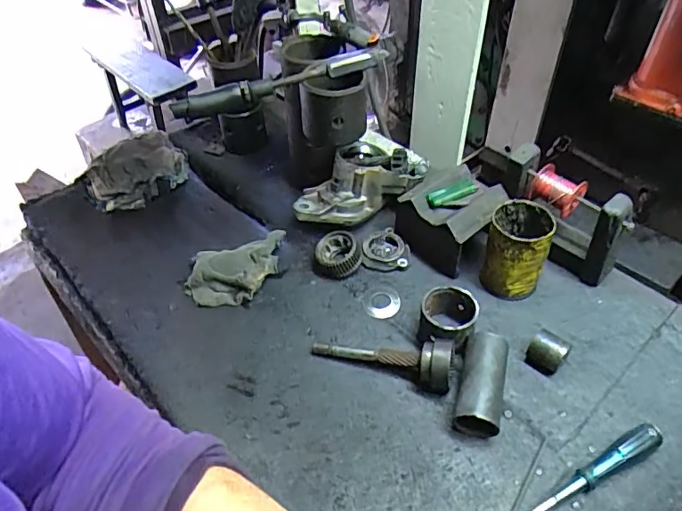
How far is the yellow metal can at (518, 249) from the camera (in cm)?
69.5
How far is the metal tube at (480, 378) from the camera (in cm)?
58.8
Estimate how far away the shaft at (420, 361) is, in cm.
62.3
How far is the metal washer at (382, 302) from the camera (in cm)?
71.2
